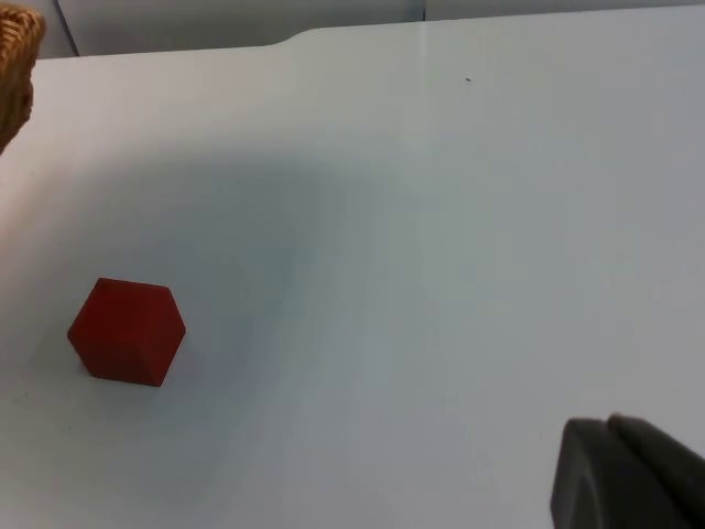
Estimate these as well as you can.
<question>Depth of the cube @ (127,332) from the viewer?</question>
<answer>around 41.9 centimetres</answer>
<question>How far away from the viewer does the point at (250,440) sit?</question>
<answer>around 42.3 centimetres</answer>
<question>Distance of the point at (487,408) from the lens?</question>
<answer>around 43.0 centimetres</answer>
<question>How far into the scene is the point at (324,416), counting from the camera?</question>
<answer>around 43.1 centimetres</answer>
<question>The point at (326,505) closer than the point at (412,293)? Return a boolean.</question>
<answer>true</answer>
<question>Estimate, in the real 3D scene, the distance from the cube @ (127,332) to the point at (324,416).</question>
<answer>around 13.4 centimetres</answer>
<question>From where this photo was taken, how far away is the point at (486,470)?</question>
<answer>around 40.3 centimetres</answer>
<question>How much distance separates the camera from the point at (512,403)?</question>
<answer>around 43.1 centimetres</answer>
